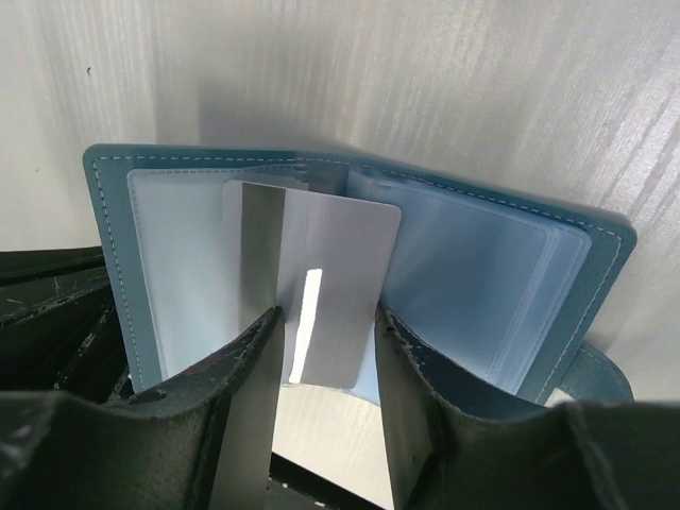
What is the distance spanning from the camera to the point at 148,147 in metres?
0.118

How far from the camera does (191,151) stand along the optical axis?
0.122m

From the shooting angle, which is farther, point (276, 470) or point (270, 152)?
point (276, 470)

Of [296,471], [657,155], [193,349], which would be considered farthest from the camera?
[296,471]

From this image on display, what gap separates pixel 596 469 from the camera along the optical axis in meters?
0.031

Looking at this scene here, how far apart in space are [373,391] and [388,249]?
59 millimetres

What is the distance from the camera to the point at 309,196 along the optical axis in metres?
0.126

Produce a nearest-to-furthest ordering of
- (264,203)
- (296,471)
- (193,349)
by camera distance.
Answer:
(264,203) → (193,349) → (296,471)

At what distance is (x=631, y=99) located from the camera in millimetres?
97

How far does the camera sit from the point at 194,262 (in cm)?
13.8

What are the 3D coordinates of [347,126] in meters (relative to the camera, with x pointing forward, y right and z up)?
(0.128, 0.002, 0.040)

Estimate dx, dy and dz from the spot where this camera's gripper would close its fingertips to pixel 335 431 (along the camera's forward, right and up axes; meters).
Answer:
(0.052, 0.001, -0.064)

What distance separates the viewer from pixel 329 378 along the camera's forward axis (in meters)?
0.157

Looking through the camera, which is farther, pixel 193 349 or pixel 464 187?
pixel 193 349

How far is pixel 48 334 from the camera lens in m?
0.133

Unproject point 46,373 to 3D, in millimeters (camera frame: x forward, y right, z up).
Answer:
(139, -99, -39)

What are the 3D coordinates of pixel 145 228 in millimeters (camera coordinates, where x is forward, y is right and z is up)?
(129, -60, 9)

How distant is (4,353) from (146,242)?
0.172ft

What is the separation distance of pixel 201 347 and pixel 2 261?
0.069 metres

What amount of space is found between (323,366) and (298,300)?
0.030 metres

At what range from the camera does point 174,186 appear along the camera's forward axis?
0.124 meters

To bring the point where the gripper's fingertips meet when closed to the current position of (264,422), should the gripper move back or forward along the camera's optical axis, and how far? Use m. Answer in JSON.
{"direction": "back", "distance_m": 0.047}

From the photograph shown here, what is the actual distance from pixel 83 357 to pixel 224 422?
10.9 cm

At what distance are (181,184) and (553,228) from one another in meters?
0.108

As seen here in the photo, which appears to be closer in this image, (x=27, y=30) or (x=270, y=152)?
(x=270, y=152)

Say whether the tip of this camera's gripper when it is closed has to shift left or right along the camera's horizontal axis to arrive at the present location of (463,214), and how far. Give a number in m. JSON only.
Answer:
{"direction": "right", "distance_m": 0.040}

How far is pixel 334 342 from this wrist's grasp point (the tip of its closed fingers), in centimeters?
1.0
